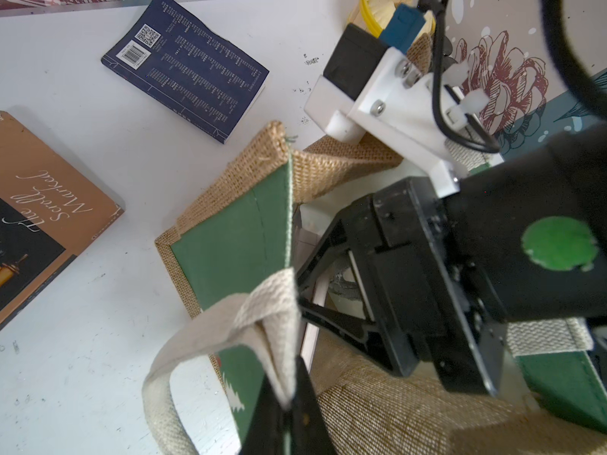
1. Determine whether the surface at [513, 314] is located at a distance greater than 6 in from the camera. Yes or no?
No
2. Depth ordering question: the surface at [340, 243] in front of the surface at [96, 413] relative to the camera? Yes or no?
Yes
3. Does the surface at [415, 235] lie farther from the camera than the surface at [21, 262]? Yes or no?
No
